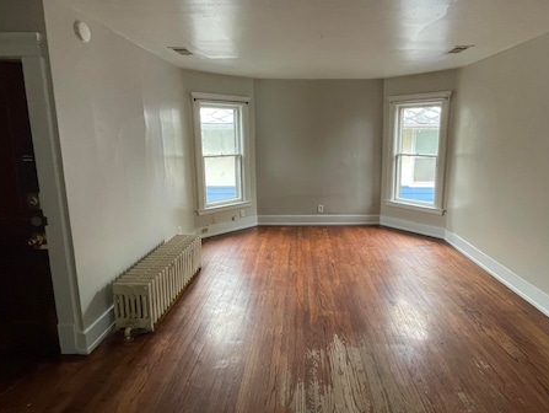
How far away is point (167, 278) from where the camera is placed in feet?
9.60

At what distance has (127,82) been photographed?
9.43 feet

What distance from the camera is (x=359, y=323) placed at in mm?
2633

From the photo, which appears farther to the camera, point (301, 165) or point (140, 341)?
point (301, 165)

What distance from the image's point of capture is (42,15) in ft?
6.38

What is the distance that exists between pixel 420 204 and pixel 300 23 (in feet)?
11.4

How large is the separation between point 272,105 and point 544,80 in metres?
3.60

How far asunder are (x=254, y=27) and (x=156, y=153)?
5.70 ft

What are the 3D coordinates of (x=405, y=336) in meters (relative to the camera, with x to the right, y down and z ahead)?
(1.05, 1.01, 2.45)

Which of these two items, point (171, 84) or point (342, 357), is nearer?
point (342, 357)

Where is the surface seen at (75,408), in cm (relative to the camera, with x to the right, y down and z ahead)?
(-113, 115, 199)

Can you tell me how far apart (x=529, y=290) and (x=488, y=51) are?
96.6 inches

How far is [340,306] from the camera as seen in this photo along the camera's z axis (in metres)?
2.91

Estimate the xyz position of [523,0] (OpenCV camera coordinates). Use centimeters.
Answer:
(162, -133, 180)

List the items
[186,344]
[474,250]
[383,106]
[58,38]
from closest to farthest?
[58,38] < [186,344] < [474,250] < [383,106]

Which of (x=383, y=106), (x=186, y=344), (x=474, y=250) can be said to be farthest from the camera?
(x=383, y=106)

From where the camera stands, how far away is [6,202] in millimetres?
2261

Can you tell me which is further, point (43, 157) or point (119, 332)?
point (119, 332)

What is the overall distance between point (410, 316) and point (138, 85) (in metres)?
3.30

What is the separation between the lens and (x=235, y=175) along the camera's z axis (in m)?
5.19

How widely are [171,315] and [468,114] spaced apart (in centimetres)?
409

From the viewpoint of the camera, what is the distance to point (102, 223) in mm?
2552

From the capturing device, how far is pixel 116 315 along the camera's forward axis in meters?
2.65
